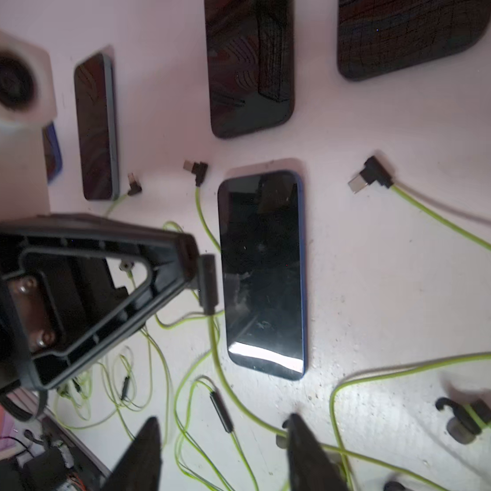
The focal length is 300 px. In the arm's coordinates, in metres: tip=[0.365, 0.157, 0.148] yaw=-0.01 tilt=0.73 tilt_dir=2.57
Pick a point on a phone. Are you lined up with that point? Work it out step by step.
Phone: at (259, 202)
Going straight down, the gripper lands at: (349, 325)
Gap right in the picture ≈ -0.067 m
Gap up in the picture ≈ 0.081 m
Picture right, in the arm's axes = (cos(yaw), sin(yaw)) = (cos(-0.01), sin(-0.01)) = (1.000, -0.010)
Picture up, in the arm's axes = (-sin(yaw), cos(yaw)) = (0.010, 1.000)
Move = gap right * picture right + gap up * picture up = -0.067 * (1.000, -0.010) + 0.081 * (0.010, 1.000) = (-0.066, 0.082) m
New position = tip + move = (0.365, 0.157) + (-0.066, 0.082) = (0.299, 0.239) m
Distance to move = sqrt((-0.066)^2 + 0.082^2) = 0.105 m
Lined up (within 0.02 m)? 0.105 >= 0.02, so no
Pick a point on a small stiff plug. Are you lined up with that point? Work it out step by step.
Small stiff plug: at (373, 173)
Going straight down, the gripper lands at: (349, 325)
Gap right in the picture ≈ 0.013 m
Gap up in the picture ≈ 0.094 m
Picture right, in the arm's axes = (cos(yaw), sin(yaw)) = (cos(-0.01), sin(-0.01)) = (1.000, -0.010)
Picture up, in the arm's axes = (-sin(yaw), cos(yaw)) = (0.010, 1.000)
Move = gap right * picture right + gap up * picture up = 0.013 * (1.000, -0.010) + 0.094 * (0.010, 1.000) = (0.014, 0.094) m
New position = tip + move = (0.365, 0.157) + (0.014, 0.094) = (0.379, 0.251) m
Distance to move = sqrt(0.014^2 + 0.094^2) = 0.095 m
Lined up (within 0.02 m)? 0.095 >= 0.02, so no
